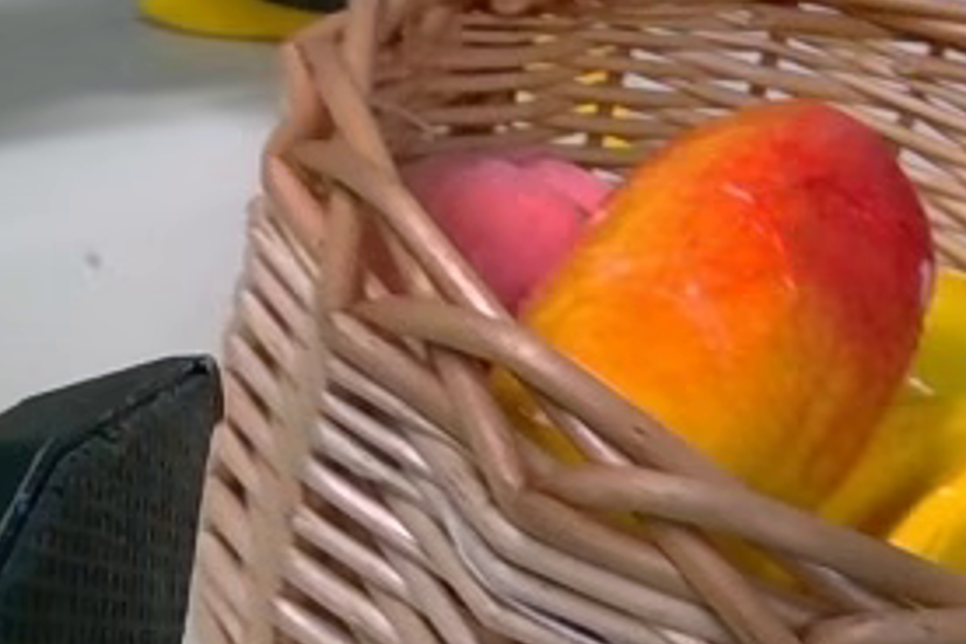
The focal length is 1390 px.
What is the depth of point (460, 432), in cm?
15.3
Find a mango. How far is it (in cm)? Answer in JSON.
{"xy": [729, 285], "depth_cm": 18.2}
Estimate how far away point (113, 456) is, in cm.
8.0
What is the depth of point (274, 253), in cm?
18.4
